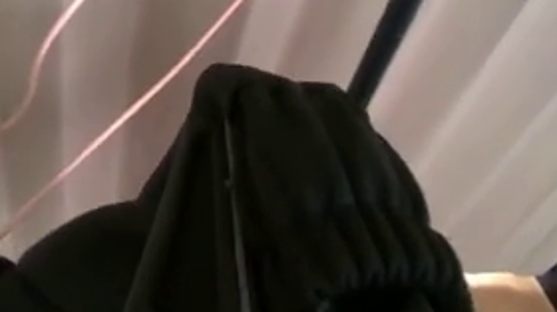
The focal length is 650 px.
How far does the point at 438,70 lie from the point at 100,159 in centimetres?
49.0

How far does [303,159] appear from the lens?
106 millimetres

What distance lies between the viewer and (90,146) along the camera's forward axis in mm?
826

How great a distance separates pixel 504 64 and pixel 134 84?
21.18 inches

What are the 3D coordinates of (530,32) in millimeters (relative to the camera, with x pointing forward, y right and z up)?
(941, 342, 171)

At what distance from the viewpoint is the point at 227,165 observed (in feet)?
0.36

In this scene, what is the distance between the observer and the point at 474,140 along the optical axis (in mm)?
1139

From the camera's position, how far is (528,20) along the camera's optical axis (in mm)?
917

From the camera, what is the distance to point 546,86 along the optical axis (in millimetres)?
1070

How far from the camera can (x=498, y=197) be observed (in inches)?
53.46

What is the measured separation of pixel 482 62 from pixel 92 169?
568 mm

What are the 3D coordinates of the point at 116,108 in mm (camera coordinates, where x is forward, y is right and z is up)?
(815, -208, 62)

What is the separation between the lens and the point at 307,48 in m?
0.88

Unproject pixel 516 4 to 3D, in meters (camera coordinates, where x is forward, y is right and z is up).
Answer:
(0.882, 0.304, 0.197)

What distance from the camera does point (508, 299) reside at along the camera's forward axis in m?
1.72
